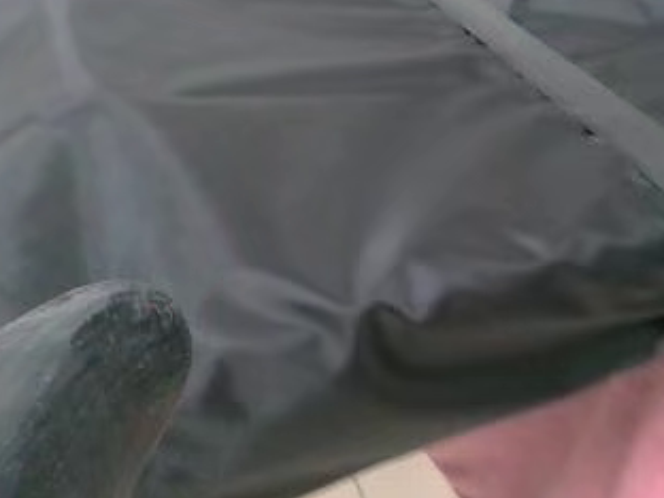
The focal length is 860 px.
* **the point at column 92, row 320/the point at column 324, row 294 closer to camera:** The point at column 92, row 320
* **the point at column 96, row 358 range from camera:** 8.0 cm
* **straight-line distance the point at column 94, row 445 to the point at column 324, row 294:** 12.8 cm
* **camera-to-point at column 160, row 430 distance:** 9.9 cm
